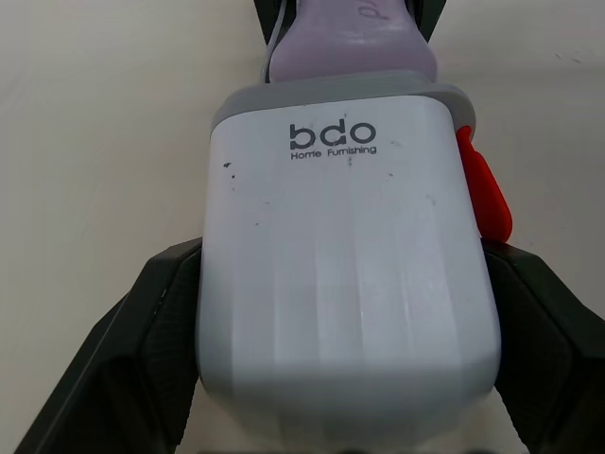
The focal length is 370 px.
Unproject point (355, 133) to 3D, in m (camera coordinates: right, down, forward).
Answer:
(0.012, -0.022, 0.085)

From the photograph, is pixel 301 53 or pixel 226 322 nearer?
pixel 226 322

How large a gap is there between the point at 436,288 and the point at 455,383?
0.055ft

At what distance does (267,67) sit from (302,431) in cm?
10.9

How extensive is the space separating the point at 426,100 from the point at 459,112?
0.45 inches

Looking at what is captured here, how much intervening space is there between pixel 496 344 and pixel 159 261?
0.07 m

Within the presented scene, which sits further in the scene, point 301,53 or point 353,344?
point 301,53

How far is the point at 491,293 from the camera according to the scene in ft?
0.23

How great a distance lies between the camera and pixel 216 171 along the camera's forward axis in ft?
0.28

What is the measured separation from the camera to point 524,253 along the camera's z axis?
0.07 meters

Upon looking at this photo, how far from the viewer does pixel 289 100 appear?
0.09 m

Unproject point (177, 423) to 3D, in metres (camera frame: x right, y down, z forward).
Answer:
(-0.023, 0.036, 0.067)

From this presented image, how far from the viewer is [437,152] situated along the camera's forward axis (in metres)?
0.08

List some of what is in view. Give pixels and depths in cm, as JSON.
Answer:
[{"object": "red latch", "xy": [484, 194], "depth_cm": 9.2}, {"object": "white soap case", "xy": [345, 246], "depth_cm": 7.4}]

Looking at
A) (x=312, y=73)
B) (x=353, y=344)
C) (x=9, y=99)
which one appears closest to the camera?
(x=353, y=344)

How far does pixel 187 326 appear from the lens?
75 mm

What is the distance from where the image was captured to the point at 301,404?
2.60 inches

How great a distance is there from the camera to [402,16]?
0.12m
